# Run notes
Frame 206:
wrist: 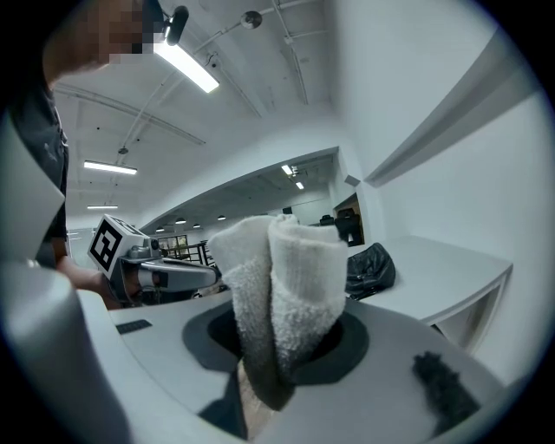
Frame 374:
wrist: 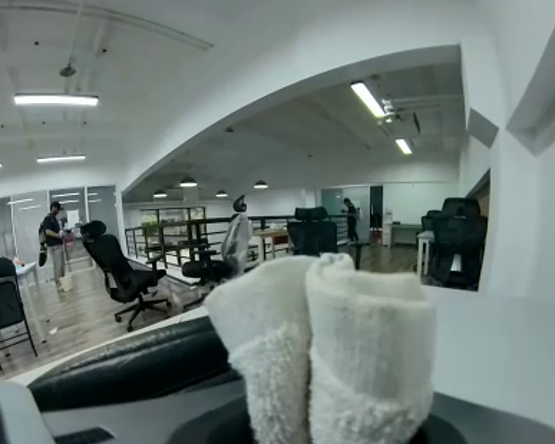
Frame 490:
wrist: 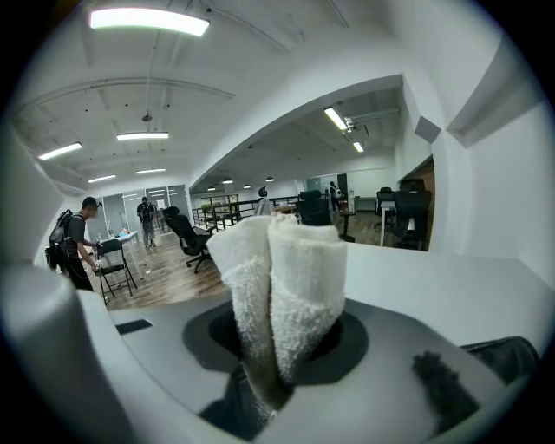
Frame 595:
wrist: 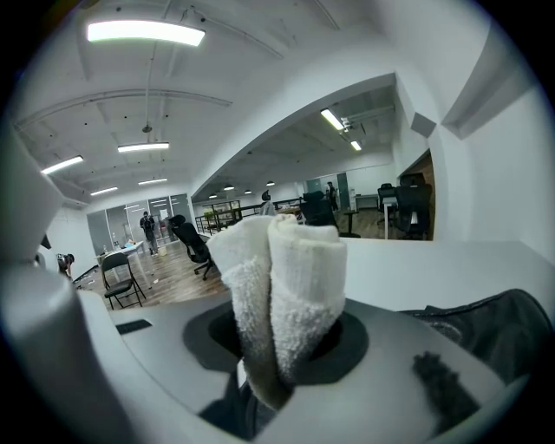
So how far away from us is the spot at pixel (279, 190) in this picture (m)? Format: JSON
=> {"estimate_m": 5.23}
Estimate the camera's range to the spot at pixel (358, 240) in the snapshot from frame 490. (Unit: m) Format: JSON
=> {"estimate_m": 2.63}
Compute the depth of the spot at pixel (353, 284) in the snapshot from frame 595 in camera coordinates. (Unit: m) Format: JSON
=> {"estimate_m": 0.30}
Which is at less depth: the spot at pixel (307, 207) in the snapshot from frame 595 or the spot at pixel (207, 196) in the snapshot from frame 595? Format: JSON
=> {"estimate": "spot at pixel (307, 207) in the snapshot from frame 595"}
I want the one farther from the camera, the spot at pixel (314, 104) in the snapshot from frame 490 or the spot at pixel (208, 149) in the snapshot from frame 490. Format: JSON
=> {"estimate": "spot at pixel (208, 149) in the snapshot from frame 490"}
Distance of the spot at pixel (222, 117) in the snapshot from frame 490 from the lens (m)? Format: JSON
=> {"estimate_m": 2.55}
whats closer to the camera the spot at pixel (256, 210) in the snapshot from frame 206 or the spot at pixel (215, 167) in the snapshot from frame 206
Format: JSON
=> {"estimate": "spot at pixel (215, 167) in the snapshot from frame 206"}
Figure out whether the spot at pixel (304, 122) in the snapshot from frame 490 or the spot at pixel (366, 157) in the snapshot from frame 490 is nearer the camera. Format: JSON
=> {"estimate": "spot at pixel (304, 122) in the snapshot from frame 490"}
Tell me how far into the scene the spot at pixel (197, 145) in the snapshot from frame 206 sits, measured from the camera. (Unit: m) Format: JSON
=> {"estimate_m": 2.71}
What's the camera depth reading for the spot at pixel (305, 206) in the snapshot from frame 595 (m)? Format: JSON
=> {"estimate_m": 1.93}
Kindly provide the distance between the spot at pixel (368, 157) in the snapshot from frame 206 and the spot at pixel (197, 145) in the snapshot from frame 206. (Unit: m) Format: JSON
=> {"estimate_m": 3.67}
